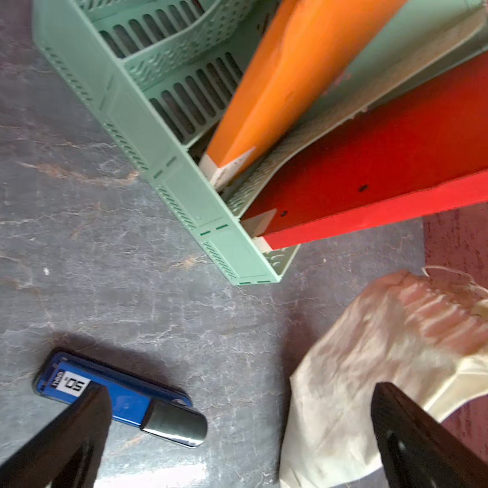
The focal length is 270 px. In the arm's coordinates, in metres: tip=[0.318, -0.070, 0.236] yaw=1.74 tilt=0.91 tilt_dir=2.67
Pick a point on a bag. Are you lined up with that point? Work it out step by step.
Bag: pixel (437, 336)
Spot straight below the gripper: (101, 340)
Offset right in the image: about 0.240 m
Offset up in the image: about 0.004 m
Image right, in the arm's axes = (cos(yaw), sin(yaw)) = (cos(1.74), sin(1.74)) = (-0.168, 0.986)
Image up, in the arm's axes = (-sin(yaw), cos(yaw)) = (-0.986, -0.168)
Move = offset right * image right + offset up * image up = 0.240 * (-0.168, 0.986) + 0.004 * (-0.986, -0.168) = (-0.044, 0.236) m
Target = tip + move = (0.318, -0.070) + (-0.044, 0.236) = (0.274, 0.166) m
Distance to move = sqrt((-0.044)^2 + 0.236^2) = 0.240 m
Lined up (within 0.02 m)? 0.240 >= 0.02, so no
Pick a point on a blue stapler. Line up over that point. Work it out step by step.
Blue stapler: pixel (150, 405)
Spot straight below the gripper: (101, 340)
Offset right in the image: about 0.034 m
Offset up in the image: about -0.049 m
Image right, in the arm's axes = (cos(yaw), sin(yaw)) = (cos(1.74), sin(1.74)) = (-0.168, 0.986)
Image up, in the arm's axes = (-sin(yaw), cos(yaw)) = (-0.986, -0.168)
Move = offset right * image right + offset up * image up = 0.034 * (-0.168, 0.986) + (-0.049) * (-0.986, -0.168) = (0.043, 0.042) m
Target = tip + move = (0.318, -0.070) + (0.043, 0.042) = (0.361, -0.028) m
Distance to move = sqrt(0.043^2 + 0.042^2) = 0.060 m
Lined up already (within 0.02 m)? 0.060 >= 0.02, so no
